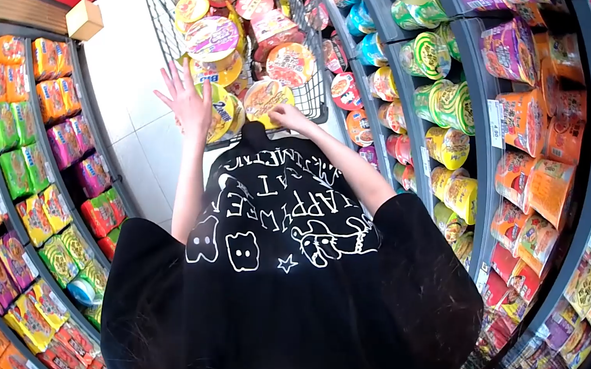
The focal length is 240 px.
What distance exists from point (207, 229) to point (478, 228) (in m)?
0.616

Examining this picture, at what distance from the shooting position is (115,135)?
45.00 inches

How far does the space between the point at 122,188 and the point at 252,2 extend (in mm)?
1295

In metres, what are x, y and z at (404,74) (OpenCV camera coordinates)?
(0.324, -0.311, 0.592)

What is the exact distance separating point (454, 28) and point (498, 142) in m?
0.245

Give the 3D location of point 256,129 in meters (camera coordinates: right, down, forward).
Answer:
(-0.083, -0.119, 0.501)

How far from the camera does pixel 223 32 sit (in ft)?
1.531

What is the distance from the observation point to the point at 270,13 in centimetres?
53.7

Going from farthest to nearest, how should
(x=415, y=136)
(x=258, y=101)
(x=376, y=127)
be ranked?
(x=376, y=127) → (x=415, y=136) → (x=258, y=101)

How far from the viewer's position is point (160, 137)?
119.3 centimetres

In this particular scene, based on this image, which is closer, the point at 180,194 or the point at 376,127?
the point at 180,194

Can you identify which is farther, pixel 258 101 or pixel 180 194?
pixel 258 101

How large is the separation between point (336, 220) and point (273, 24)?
53.8cm

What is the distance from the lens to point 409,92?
61.1 centimetres

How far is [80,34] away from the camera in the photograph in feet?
2.632

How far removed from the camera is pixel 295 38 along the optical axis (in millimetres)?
576

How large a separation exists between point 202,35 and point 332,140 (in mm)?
396

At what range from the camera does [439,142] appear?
594 millimetres

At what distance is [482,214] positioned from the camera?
44.8cm

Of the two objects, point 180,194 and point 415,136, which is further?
point 415,136

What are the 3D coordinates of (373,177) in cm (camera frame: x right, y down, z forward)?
(13.3, -1.0, 39.3)

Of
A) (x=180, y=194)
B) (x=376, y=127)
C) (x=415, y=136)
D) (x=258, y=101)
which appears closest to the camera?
(x=180, y=194)

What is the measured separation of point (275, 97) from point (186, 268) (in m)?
0.512
